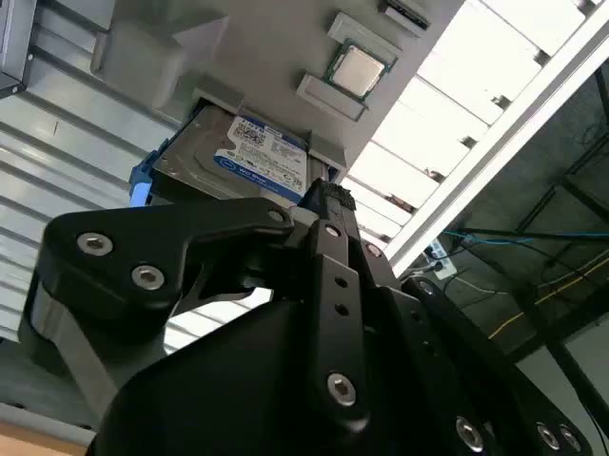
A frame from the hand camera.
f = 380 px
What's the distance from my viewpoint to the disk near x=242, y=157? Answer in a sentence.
The disk near x=242, y=157 is at a depth of 23.0cm.
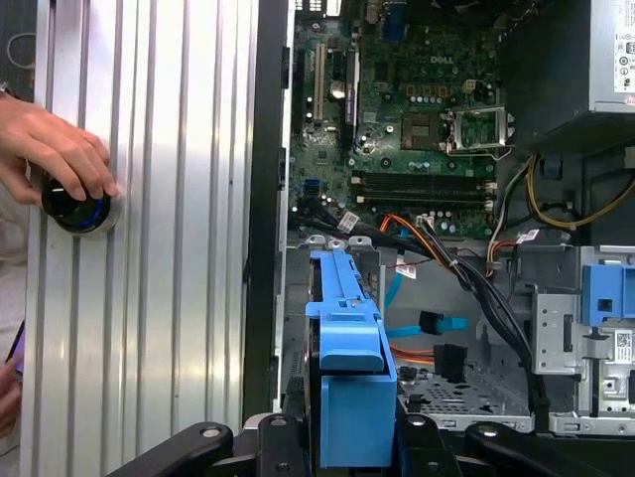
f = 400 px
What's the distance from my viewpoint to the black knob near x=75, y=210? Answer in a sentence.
The black knob near x=75, y=210 is at a depth of 41.0cm.
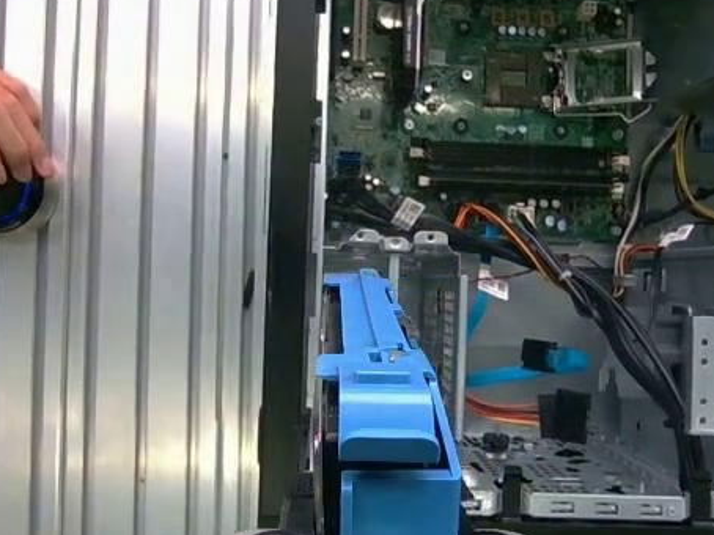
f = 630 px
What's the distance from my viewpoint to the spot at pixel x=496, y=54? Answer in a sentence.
The spot at pixel x=496, y=54 is at a depth of 46.4cm.
